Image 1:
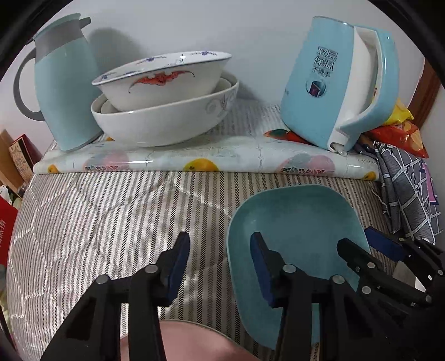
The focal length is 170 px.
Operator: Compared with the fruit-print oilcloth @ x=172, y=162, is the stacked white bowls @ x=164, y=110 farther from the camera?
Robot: Nope.
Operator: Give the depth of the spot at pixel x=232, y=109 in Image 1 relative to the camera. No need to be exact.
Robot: About 274 mm.
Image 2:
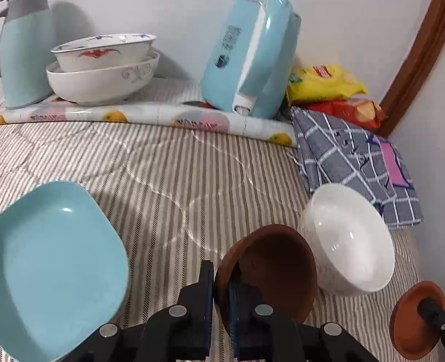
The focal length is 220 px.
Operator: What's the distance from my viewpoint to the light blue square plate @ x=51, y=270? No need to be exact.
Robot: About 139 mm.
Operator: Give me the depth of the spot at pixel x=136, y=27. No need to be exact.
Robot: About 347 mm.
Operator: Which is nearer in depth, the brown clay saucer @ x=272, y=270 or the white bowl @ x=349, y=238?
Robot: The brown clay saucer.
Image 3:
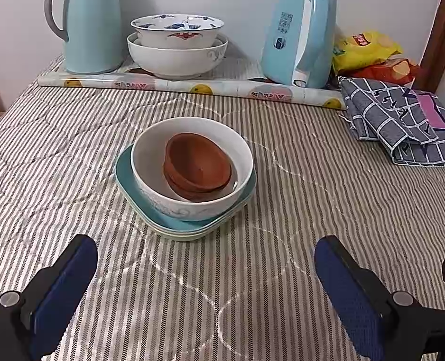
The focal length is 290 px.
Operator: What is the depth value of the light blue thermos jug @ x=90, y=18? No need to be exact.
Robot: About 444 mm.
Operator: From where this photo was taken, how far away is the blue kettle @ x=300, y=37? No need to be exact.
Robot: About 474 mm.
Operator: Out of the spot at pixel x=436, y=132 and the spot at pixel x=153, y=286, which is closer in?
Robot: The spot at pixel x=153, y=286.
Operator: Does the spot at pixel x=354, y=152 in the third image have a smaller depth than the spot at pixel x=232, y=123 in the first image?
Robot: Nope.
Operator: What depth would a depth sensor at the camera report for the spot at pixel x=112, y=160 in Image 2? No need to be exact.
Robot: About 250 mm.
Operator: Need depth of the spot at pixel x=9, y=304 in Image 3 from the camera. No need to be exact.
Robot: About 65 mm.
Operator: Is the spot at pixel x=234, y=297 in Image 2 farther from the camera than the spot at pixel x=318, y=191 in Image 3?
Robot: Nope.
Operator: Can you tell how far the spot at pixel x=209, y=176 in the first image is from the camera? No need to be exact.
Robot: About 191 mm.
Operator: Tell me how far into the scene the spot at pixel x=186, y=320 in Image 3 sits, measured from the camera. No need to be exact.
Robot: About 248 mm.
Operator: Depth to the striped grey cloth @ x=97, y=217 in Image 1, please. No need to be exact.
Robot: About 160 mm.
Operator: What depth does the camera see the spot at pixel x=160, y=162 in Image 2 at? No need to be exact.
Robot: About 264 mm.
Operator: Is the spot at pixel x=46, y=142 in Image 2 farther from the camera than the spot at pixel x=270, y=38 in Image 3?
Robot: Nope.
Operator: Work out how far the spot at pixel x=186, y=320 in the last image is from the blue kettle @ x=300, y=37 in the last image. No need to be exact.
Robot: About 482 mm.
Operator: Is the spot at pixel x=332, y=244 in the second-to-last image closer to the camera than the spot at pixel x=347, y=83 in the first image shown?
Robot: Nope.
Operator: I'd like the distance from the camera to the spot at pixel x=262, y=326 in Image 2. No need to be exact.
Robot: About 65 mm.
